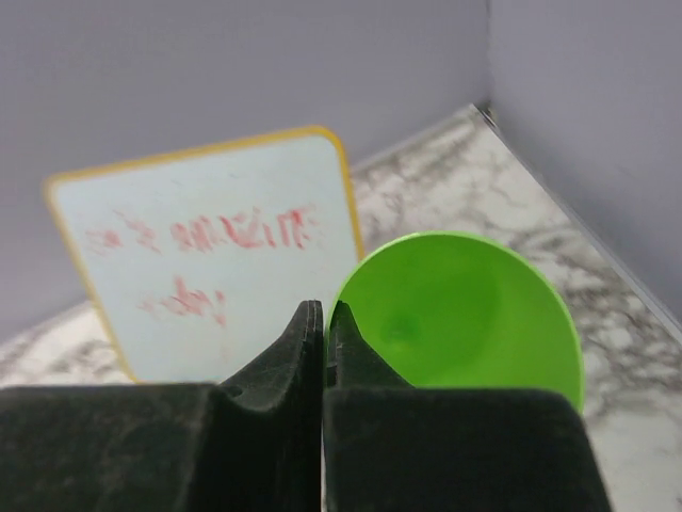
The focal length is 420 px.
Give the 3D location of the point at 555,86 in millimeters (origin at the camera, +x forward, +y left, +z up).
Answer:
(480, -245, 200)

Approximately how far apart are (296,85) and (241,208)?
0.215 metres

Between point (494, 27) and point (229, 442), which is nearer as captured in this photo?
point (229, 442)

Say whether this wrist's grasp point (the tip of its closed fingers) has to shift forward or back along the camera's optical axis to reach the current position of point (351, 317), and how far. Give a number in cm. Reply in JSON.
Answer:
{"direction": "back", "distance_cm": 2.3}

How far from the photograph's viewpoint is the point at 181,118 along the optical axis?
502mm

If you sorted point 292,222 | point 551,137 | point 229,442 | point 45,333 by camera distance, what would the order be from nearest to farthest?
point 229,442 < point 292,222 < point 551,137 < point 45,333

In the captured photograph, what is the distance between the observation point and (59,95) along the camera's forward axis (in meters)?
0.432

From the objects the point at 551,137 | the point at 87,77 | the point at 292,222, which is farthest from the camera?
the point at 551,137

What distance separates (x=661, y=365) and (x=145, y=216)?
1.777 feet

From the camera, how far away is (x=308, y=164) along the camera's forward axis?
36.7 cm

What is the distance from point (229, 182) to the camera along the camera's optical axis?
39.5 cm

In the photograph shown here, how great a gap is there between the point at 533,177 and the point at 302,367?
0.549 meters

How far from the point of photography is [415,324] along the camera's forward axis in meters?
0.188

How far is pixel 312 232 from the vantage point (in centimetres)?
39.2

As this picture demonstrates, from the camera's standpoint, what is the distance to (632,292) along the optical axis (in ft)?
1.462

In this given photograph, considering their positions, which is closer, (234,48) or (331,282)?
(331,282)

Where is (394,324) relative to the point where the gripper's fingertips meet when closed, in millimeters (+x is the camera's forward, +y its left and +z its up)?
(41, -29, -10)

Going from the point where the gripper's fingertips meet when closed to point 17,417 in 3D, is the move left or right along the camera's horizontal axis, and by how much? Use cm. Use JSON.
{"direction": "left", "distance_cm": 1.9}

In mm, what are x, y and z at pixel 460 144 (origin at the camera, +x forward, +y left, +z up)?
(620, -173, 170)

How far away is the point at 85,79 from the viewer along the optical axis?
1.410 ft

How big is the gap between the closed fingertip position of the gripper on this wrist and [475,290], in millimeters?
60

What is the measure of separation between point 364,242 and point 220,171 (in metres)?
0.248

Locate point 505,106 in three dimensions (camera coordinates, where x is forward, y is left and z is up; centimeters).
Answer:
(61.5, -23.9, 22.6)

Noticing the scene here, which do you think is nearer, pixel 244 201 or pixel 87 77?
pixel 244 201

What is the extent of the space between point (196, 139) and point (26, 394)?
1.800ft

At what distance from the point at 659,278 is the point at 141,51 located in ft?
1.945

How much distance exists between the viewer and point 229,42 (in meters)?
0.457
